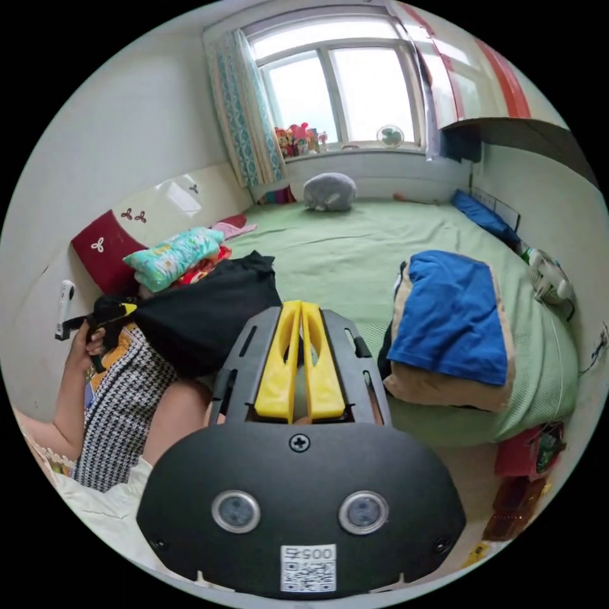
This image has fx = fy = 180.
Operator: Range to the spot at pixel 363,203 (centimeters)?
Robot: 110.1 cm.
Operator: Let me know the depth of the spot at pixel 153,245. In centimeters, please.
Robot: 76.0 cm.
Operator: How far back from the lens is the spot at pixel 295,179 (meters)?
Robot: 1.270 m.
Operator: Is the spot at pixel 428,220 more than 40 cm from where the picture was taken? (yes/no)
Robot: Yes.
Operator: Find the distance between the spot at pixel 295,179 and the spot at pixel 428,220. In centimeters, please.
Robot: 109.6 cm.
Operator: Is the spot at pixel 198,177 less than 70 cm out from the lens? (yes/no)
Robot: No.
